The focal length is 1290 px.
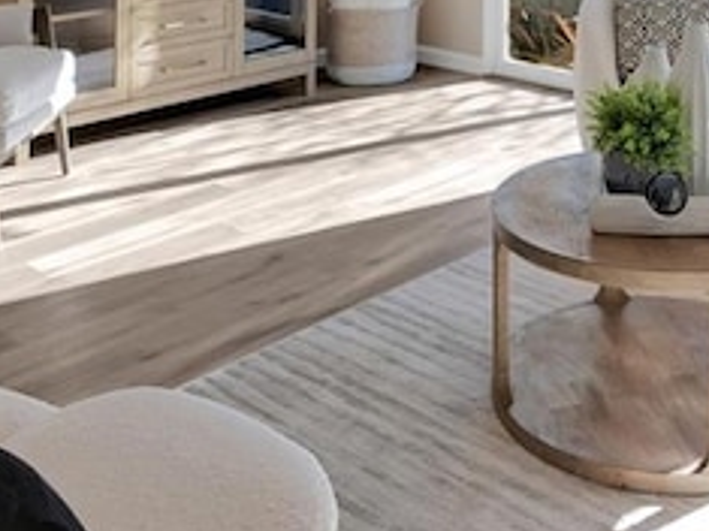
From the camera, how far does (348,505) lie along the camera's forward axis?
2528mm

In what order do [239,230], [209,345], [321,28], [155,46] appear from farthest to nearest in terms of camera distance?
[321,28] > [155,46] > [239,230] > [209,345]

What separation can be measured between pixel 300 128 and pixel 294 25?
0.84m

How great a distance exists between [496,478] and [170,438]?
3.95 ft

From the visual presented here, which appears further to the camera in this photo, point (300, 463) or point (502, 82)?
point (502, 82)

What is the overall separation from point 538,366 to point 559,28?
387 cm

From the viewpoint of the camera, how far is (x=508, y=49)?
22.5ft

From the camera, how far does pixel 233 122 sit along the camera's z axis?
604 cm

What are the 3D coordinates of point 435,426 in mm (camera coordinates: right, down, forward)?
(181, 353, 2834)

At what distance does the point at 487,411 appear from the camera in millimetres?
2886

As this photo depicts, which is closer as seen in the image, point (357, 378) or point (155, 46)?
point (357, 378)

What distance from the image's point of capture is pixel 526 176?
309 centimetres

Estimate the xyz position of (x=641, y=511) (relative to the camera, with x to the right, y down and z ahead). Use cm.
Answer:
(55, 47, 243)

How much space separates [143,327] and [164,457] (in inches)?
83.3

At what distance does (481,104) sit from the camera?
6246mm

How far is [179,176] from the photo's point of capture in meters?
5.11

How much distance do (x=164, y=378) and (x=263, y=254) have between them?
982 millimetres

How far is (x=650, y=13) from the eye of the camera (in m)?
4.17

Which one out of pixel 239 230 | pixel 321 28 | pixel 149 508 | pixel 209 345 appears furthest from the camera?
pixel 321 28

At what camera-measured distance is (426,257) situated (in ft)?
13.3

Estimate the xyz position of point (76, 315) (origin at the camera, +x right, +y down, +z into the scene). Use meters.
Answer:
(-0.74, 0.13, 3.68)

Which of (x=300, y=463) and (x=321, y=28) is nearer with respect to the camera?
(x=300, y=463)

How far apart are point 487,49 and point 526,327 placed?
3.82 metres
